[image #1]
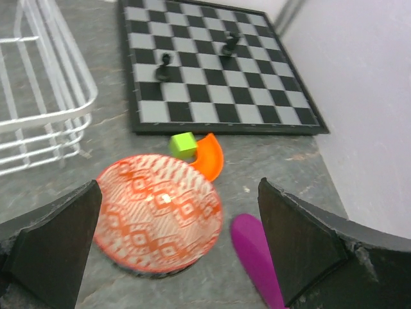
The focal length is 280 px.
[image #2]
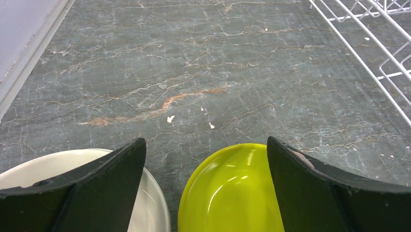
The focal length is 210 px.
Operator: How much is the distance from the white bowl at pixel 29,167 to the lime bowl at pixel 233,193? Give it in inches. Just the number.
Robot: 6.4
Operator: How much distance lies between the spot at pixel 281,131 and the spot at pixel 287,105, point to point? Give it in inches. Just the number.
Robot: 1.5
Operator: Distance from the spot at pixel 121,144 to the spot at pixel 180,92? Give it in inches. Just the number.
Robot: 3.5
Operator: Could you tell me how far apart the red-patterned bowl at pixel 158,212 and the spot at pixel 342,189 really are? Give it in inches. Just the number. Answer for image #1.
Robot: 12.6
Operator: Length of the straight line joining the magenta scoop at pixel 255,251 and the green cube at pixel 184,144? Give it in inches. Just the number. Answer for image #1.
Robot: 5.7
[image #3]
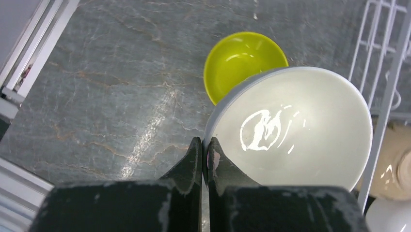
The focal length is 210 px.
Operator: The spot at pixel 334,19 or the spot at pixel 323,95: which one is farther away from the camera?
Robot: spot at pixel 334,19
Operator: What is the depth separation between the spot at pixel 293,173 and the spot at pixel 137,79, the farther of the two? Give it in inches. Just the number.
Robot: 5.4
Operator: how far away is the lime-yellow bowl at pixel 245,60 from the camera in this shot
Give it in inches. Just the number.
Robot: 12.1
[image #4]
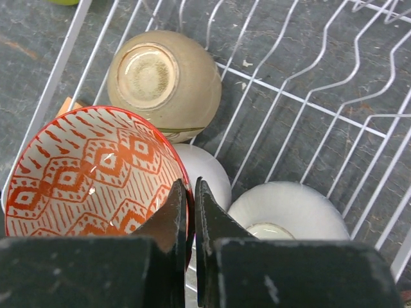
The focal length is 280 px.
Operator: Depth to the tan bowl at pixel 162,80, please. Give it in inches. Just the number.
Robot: 9.4
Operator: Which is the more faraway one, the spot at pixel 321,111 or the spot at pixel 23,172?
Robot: spot at pixel 321,111
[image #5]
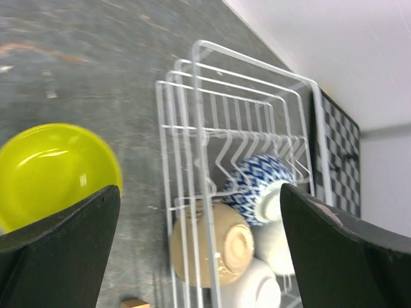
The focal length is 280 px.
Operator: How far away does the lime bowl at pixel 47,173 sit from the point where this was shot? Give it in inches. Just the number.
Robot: 10.9
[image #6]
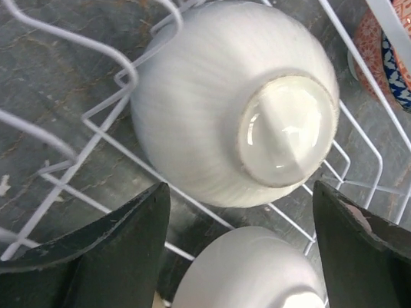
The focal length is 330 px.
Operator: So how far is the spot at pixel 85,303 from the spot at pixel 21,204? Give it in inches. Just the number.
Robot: 5.2
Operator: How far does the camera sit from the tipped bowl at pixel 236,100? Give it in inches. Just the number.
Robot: 5.4
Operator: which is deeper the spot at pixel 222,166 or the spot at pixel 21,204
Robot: spot at pixel 21,204
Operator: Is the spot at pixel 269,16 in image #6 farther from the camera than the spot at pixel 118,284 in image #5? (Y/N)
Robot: N
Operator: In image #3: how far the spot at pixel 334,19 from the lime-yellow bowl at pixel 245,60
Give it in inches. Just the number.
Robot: 6.3
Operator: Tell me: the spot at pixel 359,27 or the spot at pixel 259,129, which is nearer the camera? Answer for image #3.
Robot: spot at pixel 259,129
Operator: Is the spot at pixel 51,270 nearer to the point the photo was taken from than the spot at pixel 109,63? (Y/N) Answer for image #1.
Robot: Y
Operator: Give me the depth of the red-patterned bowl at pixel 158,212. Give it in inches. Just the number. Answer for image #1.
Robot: 11.0
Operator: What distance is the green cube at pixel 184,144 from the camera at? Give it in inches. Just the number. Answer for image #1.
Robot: 13.4
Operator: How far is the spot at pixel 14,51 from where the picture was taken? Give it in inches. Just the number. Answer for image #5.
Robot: 11.0
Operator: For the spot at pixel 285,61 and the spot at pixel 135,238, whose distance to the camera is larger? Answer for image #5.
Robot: spot at pixel 285,61
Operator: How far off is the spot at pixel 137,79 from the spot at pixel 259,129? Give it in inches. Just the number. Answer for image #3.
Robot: 8.4
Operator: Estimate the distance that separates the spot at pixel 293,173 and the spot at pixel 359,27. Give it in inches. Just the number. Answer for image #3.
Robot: 11.6
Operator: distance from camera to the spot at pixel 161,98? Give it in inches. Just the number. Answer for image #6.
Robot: 5.8
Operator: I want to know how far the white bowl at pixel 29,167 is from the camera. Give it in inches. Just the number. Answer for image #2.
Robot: 5.9
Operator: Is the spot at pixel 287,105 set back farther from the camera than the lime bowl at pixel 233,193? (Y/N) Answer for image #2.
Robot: Y
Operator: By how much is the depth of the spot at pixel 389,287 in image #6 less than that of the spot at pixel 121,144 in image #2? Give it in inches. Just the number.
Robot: 6.0
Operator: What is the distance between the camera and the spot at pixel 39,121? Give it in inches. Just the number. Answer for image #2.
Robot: 9.0
